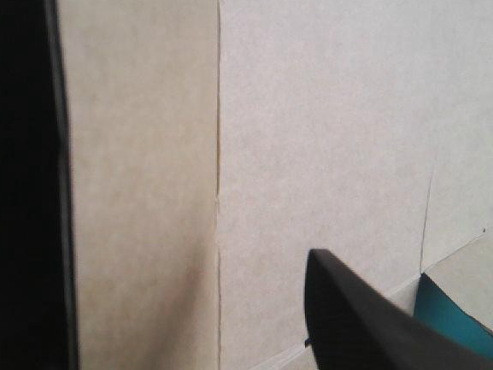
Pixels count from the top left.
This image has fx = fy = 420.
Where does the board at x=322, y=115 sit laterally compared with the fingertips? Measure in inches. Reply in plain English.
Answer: For the board at x=322, y=115: 2.0 inches right.
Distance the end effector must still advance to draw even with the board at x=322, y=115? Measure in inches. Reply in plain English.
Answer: Roughly 3.9 inches ahead of the tips.
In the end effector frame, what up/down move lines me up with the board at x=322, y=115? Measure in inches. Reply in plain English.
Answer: Around 1.0 inches up, I think.
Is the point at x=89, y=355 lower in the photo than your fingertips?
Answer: Yes.
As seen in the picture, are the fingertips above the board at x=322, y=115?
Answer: No.
